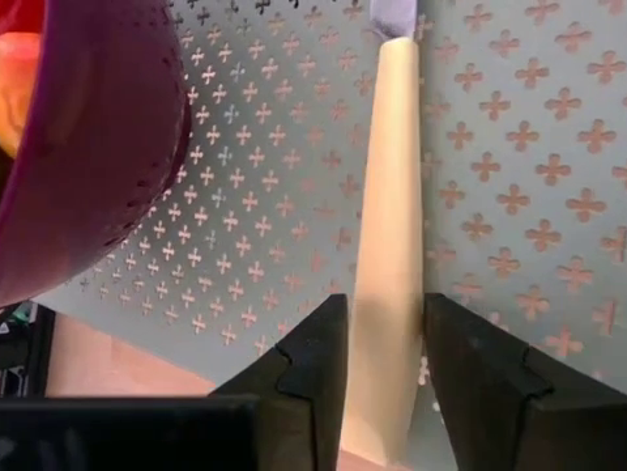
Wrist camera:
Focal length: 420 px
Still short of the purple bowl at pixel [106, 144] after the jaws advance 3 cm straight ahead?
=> No.
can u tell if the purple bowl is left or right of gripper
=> Left.
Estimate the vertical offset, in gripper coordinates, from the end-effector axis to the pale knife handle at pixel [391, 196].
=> 2.7 cm up.
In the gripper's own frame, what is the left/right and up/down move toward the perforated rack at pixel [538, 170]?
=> 3.7 cm right and 3.5 cm up.
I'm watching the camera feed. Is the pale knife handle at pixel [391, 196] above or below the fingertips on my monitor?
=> Above.
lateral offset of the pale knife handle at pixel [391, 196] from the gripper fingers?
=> 0.2 cm right.
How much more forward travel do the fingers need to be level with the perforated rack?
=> 0.5 cm.
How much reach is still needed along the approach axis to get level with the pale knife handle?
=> 1.0 cm.
